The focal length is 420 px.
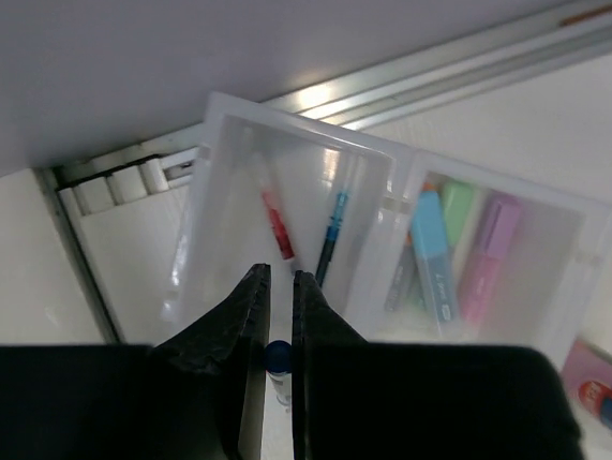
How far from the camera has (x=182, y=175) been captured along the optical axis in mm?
339

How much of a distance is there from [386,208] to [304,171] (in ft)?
0.301

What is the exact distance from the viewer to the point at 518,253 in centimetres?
30.2

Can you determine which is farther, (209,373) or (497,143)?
(497,143)

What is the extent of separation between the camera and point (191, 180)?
0.802ft

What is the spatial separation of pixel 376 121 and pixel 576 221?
0.150 metres

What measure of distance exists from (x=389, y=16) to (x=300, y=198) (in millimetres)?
144

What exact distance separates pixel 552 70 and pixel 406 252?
17.4 cm

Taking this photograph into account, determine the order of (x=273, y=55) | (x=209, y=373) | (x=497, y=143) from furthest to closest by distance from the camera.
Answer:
(x=497, y=143) > (x=273, y=55) > (x=209, y=373)

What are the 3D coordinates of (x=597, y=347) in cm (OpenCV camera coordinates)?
(23.3, 9.4, 33.6)

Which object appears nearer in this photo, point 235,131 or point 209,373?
point 209,373

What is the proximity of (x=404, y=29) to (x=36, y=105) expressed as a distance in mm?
198

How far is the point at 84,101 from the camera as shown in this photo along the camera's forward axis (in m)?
0.196

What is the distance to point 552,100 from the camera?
1.026 ft

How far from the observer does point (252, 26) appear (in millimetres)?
169

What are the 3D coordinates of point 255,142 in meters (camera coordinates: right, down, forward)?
(-0.037, -0.065, 0.313)

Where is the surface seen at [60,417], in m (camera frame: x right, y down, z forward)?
(-0.018, 0.014, 0.031)

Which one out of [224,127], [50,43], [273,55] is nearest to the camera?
[50,43]

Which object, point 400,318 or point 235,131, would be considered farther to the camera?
point 400,318

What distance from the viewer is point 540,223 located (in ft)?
0.932

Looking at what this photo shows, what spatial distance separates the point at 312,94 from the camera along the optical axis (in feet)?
1.070

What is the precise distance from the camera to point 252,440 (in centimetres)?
11.0

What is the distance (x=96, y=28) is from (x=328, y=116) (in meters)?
0.217
